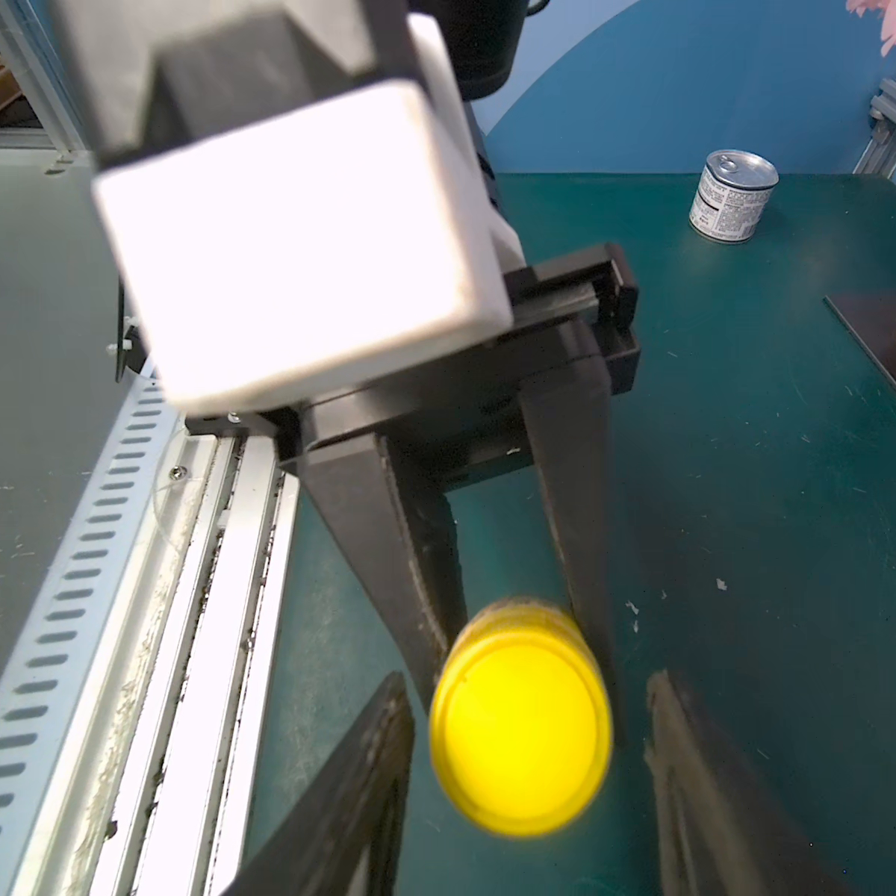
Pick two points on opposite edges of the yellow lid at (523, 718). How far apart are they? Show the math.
True span ≈ 3.2 cm
Opposite edges: (430, 718), (610, 718)
Span in the image = 610 − 430 = 180 px
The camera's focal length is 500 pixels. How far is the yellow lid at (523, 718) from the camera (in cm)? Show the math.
Distance = focal length × true span / span in the image = 500 × 3.2 / 180 = 8.9 cm
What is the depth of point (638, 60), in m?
0.568
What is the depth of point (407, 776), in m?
0.095
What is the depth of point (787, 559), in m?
0.332
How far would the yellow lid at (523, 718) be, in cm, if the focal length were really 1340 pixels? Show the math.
Distance = focal length × true span / span in the image = 1340 × 3.2 / 180 = 23.8 cm
